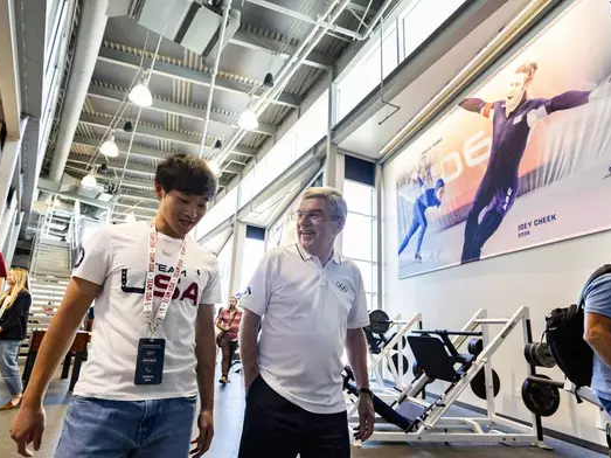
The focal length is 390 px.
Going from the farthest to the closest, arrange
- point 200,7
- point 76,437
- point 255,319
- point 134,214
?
point 134,214 → point 200,7 → point 255,319 → point 76,437

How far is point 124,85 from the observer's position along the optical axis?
8466 mm

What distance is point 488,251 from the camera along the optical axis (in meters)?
4.64

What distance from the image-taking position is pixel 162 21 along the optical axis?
520 centimetres

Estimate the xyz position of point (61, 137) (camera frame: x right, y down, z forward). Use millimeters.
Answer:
(-5353, -2016, 8699)

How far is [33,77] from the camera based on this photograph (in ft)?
12.6

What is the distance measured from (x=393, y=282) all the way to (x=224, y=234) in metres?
8.01

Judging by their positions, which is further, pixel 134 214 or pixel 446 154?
pixel 134 214

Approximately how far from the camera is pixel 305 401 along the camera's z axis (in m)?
1.24

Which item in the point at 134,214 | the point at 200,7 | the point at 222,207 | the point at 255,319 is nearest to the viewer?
the point at 255,319

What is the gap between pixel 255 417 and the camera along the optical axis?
126cm

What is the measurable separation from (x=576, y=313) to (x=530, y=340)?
7.20 feet

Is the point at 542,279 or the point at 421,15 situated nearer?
the point at 542,279

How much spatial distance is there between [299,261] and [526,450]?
3089 millimetres

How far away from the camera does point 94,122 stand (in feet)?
32.2

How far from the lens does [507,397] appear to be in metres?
4.19

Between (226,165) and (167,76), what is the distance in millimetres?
4527

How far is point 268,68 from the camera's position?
756 centimetres

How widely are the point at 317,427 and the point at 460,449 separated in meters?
2.57

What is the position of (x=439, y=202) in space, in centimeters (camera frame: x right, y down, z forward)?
(201, -39, 567)

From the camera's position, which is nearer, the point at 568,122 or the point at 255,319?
the point at 255,319

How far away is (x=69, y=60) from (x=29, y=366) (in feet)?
16.2

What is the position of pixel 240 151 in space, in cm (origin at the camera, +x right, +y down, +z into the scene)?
(-190, -228, 1137)
